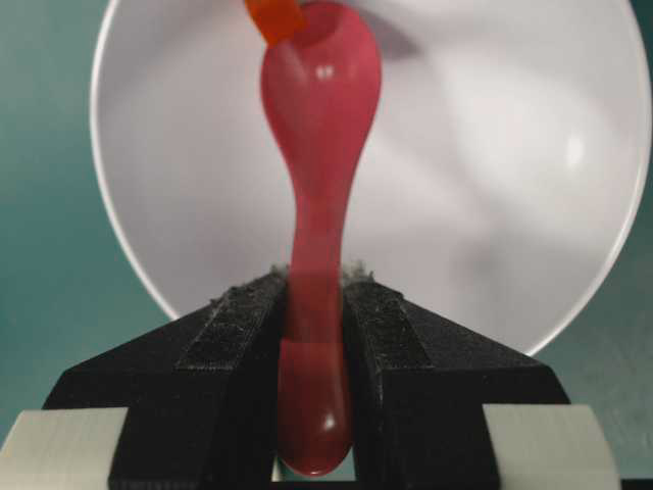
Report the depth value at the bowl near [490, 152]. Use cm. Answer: The depth of the bowl near [490, 152] is 22.5 cm.
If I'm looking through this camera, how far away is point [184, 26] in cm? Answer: Point [184, 26] sits 20.4 cm from the camera.
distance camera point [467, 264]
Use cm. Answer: The photo places point [467, 264] at a depth of 22.1 cm.
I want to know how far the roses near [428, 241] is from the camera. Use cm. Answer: No roses in view, so I can't say.
